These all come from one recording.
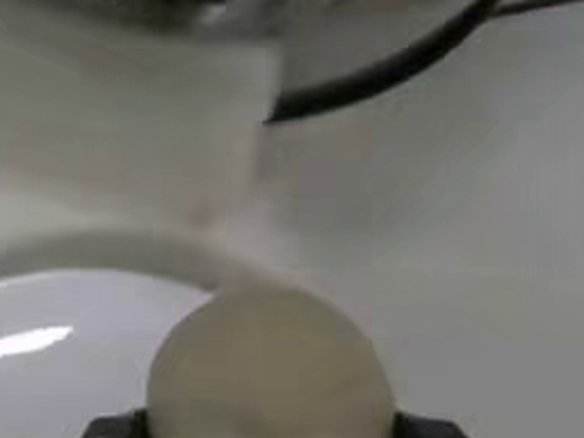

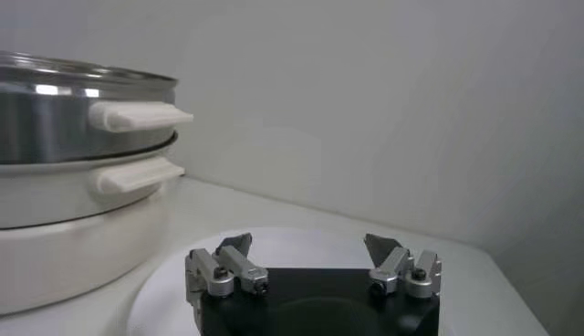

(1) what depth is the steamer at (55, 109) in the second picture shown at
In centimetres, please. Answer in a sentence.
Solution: The scene depth at the steamer at (55, 109) in the second picture shown is 23 cm.
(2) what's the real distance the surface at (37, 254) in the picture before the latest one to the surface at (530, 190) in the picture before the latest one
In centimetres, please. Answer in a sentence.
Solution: distance from the surface at (37, 254) in the picture before the latest one to the surface at (530, 190) in the picture before the latest one is roughly 29 cm
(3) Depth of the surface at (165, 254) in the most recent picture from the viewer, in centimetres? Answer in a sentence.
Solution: The scene depth at the surface at (165, 254) in the most recent picture is 39 cm.
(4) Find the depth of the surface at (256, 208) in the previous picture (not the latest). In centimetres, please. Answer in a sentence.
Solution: The surface at (256, 208) in the previous picture (not the latest) lies at roughly 42 cm from the camera.
